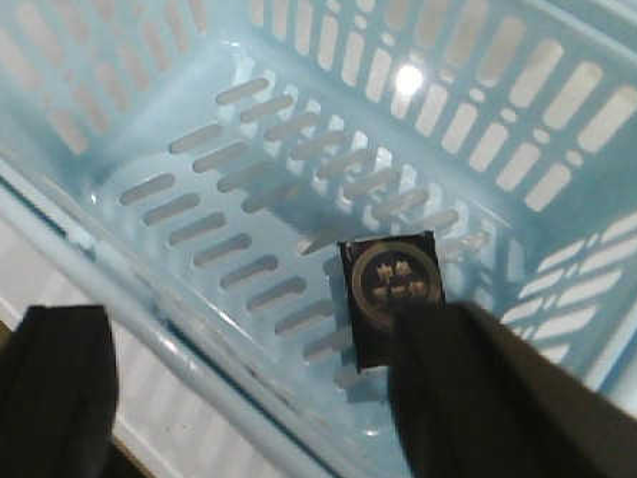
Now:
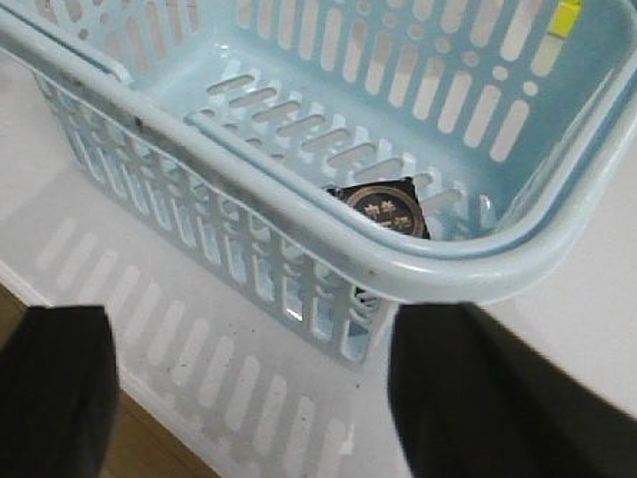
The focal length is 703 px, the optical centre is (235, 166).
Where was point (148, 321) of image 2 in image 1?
[150, 375]
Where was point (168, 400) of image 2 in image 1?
[166, 457]
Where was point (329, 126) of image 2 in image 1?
[349, 147]
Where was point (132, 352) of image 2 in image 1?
[131, 403]
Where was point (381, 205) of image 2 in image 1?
[395, 266]
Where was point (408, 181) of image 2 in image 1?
[429, 235]
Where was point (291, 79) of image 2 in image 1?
[309, 86]
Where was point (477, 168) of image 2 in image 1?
[510, 207]
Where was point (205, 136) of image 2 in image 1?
[173, 333]
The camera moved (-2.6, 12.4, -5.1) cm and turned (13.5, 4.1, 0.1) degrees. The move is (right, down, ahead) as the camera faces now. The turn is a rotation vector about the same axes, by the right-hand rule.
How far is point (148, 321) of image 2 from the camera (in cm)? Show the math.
Match in image 1: (150, 375)
Lens distortion: small
Without the rotation = (150, 375) rotated by (-13.5, -4.1, -0.1) degrees = (87, 577)
Shift in y = 577 - 321 = 256 px
Pixels from centre = 577 - 166 = 411 px
Depth = (focal length * move down - pixels from centre * move ahead) / shift = (703 * 12.4 - 411 * (-5.1)) / 256 = (8717.2 - (-2096.1)) / 256 = 10813.3 / 256 = 42.2 cm
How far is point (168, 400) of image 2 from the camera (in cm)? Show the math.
Match in image 1: (166, 457)
Lens distortion: small
Without the rotation = (166, 457) rotated by (-13.5, -4.1, -0.1) degrees = (102, 681)
Shift in y = 681 - 400 = 281 px
Pixels from centre = 681 - 166 = 515 px
Depth = (focal length * move down - pixels from centre * move ahead) / shift = (703 * 12.4 - 515 * (-5.1)) / 281 = (8717.2 - (-2626.5)) / 281 = 11343.7 / 281 = 40.4 cm
